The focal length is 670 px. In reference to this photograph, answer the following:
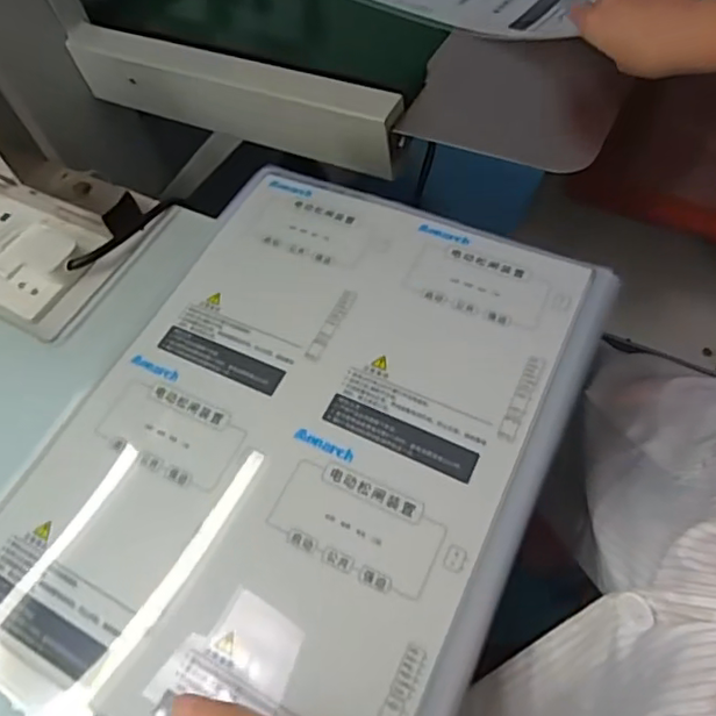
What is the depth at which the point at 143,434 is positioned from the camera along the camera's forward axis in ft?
1.433

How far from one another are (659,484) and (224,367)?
0.945 ft

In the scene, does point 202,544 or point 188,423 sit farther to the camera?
point 188,423

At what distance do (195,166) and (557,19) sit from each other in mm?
468

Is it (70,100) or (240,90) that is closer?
(240,90)

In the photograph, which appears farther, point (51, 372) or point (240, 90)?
point (240, 90)

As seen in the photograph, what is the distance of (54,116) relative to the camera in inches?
31.68

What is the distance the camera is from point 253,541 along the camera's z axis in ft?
1.279

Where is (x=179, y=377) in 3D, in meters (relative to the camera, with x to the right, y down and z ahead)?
(-0.121, 0.009, 0.456)

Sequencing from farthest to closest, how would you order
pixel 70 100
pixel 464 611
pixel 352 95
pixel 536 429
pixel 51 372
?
pixel 70 100, pixel 352 95, pixel 51 372, pixel 536 429, pixel 464 611

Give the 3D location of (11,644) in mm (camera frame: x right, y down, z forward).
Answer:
(-189, 152, 385)

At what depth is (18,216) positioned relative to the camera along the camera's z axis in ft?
2.125

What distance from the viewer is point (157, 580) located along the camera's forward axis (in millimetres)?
390

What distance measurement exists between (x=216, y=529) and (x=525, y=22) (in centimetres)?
57.2

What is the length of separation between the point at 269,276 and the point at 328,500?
0.571ft

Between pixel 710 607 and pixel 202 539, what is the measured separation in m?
0.259

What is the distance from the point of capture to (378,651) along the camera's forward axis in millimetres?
358

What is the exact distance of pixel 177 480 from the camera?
41.9cm

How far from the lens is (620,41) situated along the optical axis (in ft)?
1.673

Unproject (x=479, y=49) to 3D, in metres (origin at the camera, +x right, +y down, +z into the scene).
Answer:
(0.120, -0.311, 0.633)

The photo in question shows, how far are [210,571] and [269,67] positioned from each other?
48.8 cm

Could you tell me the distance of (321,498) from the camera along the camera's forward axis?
400 mm

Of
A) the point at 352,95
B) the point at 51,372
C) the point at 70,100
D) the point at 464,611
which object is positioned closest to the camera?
the point at 464,611
